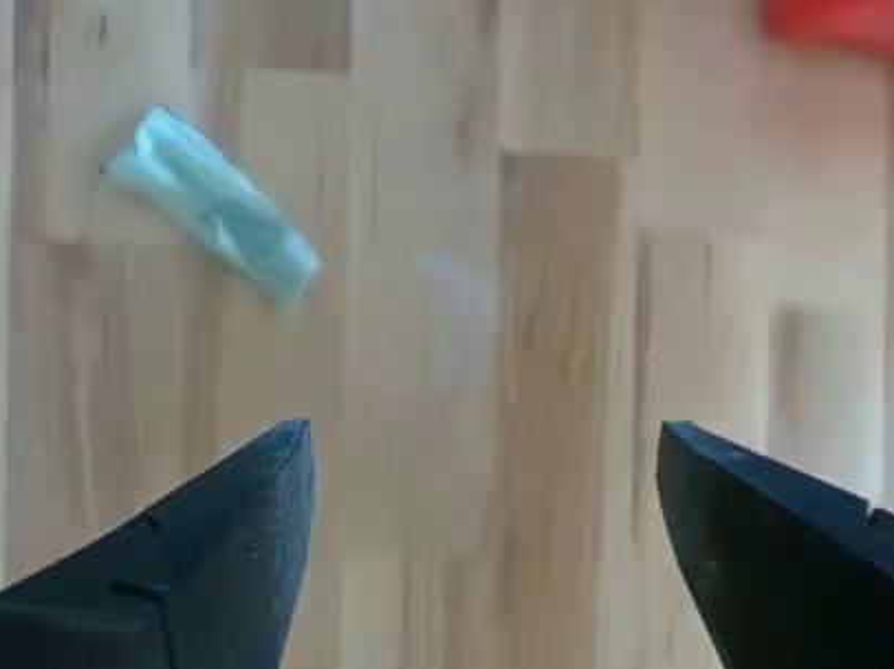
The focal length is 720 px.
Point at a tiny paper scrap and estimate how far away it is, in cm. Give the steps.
Position in the image: (175, 168)
Edges: (132, 138), (316, 275)
Span in the image = sqrt((316 - 132)**2 + (275 - 138)**2) = 229 px
Physical span ~ 6.0 cm
Depth = focal length * physical span / span in the image = 720 * 6.0 / 229 = 18.9 cm
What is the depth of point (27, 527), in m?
0.184
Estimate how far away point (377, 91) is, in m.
0.203
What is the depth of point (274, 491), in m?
0.085
